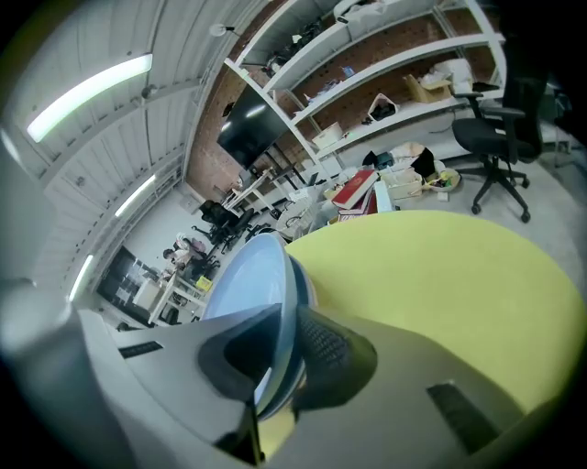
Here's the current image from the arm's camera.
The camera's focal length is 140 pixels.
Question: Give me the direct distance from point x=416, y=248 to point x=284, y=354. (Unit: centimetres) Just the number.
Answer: 16.1

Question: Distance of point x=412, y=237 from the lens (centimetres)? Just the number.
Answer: 12.8

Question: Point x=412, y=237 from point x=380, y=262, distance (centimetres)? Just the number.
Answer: 4.8

